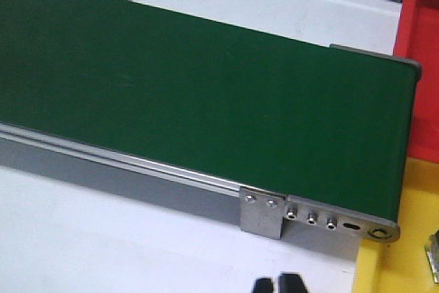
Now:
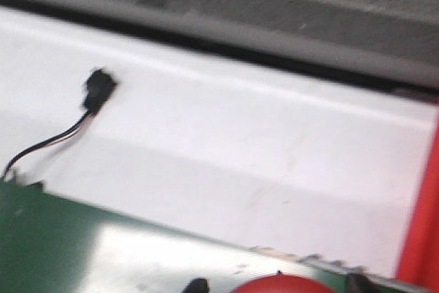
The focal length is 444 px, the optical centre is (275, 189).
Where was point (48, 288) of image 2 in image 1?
[131, 56]
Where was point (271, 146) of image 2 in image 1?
[280, 20]
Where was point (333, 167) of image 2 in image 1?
[328, 35]
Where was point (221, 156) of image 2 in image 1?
[241, 25]
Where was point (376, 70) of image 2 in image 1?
out of view
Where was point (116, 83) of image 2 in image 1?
out of view
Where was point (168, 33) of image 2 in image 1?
out of view
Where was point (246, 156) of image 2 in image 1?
[260, 26]
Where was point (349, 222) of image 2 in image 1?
hidden
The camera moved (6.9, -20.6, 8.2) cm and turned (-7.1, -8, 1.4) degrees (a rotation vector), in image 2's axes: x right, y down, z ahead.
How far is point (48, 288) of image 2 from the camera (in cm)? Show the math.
In image 1: (131, 56)
Lens distortion: small
With the camera's turn undone = (131, 56) rotated by (7.1, 8, -1.4) degrees = (188, 2)
Disparity in y = 2 - 288 = -286 px
Pixels from centre = 2 - 189 = -187 px
Depth = (focal length × move down - pixels from centre × move ahead) / disparity = (444 × (-20.6) - (-187) × 8.2) / (-286) = (-9146.4 - (-1533.4)) / (-286) = -7613 / (-286) = 26.6 cm
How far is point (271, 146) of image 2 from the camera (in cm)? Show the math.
In image 1: (280, 20)
Lens distortion: small
With the camera's turn undone = (280, 20) rotated by (7.1, 8, -1.4) degrees = (340, -50)
Disparity in y = -50 - 146 = -196 px
Pixels from centre = -50 - 189 = -239 px
Depth = (focal length × move down - pixels from centre × move ahead) / disparity = (444 × (-20.6) - (-239) × 8.2) / (-196) = (-9146.4 - (-1959.8)) / (-196) = -7186.6 / (-196) = 36.7 cm
